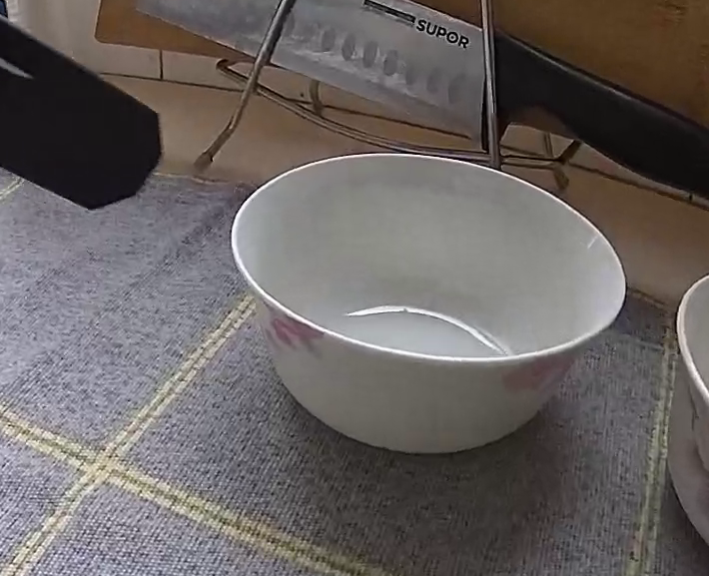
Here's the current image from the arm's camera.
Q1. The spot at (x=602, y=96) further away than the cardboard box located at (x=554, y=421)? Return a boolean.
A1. I can't see the cardboard box here.

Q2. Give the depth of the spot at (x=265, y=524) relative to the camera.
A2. From the viewpoint of this photo, the spot at (x=265, y=524) is 0.185 m away.

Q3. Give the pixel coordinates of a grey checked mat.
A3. (x=309, y=565)

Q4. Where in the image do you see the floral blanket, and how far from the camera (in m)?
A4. No floral blanket in view, so I can't say.

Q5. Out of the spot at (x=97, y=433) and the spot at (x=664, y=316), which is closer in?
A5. Looking at the spot at (x=97, y=433) and the spot at (x=664, y=316), the camera sits closer to the spot at (x=97, y=433).

